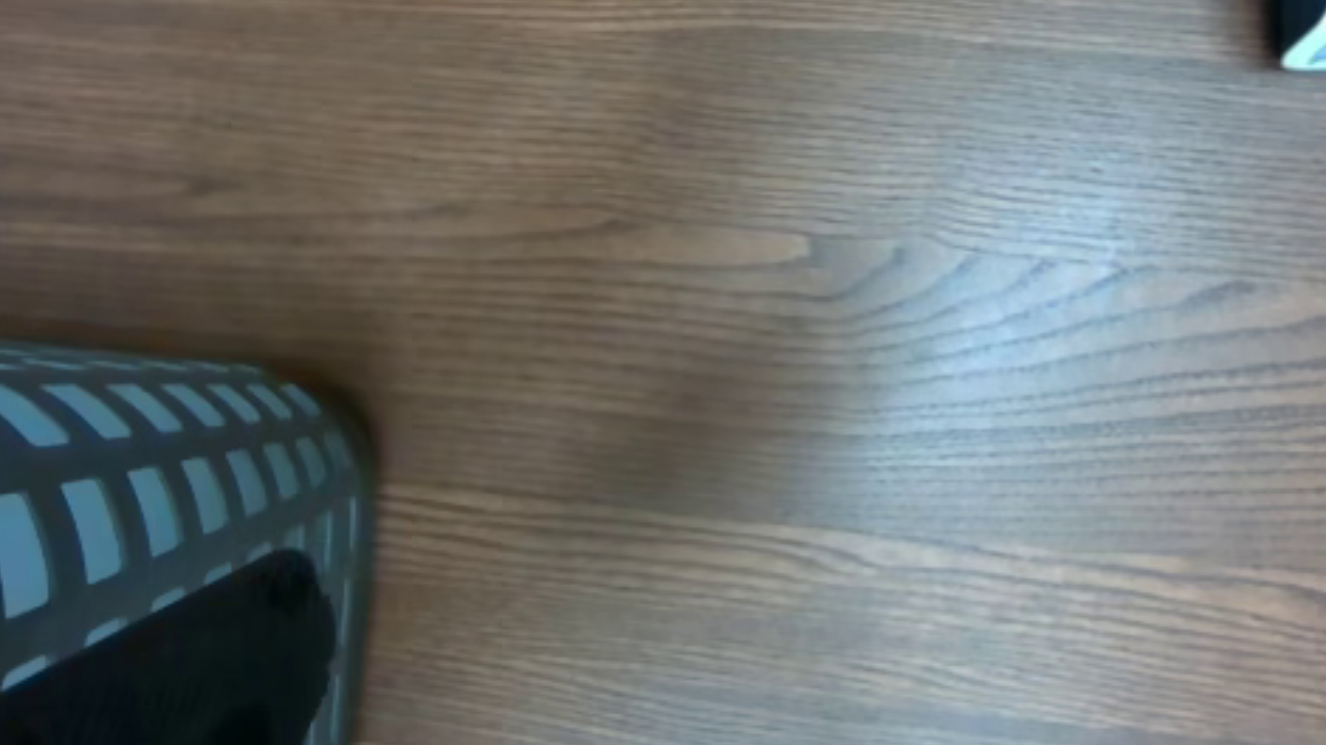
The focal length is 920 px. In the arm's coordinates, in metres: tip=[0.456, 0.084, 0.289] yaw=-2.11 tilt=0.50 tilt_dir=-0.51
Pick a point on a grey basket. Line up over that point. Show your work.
Grey basket: at (91, 475)
Where the gripper would land: (784, 392)
Error right in the image ≈ -0.156 m
Error up in the image ≈ -0.006 m
Image right, in the arm's axes = (cos(yaw), sin(yaw)) = (cos(-2.11), sin(-2.11)) = (-0.513, -0.858)
Image up, in the arm's axes = (-sin(yaw), cos(yaw)) = (0.858, -0.513)
Move = error right × image right + error up × image up = -0.156 × (-0.513, -0.858) + (-0.006) × (0.858, -0.513) = (0.075, 0.137) m
Target = tip + move = (0.456, 0.084) + (0.075, 0.137) = (0.531, 0.221) m
Distance to move = √(0.075² + 0.137²) = 0.156 m
Lined up to begin with (within 0.02 m)? 0.156 ≥ 0.02, so no
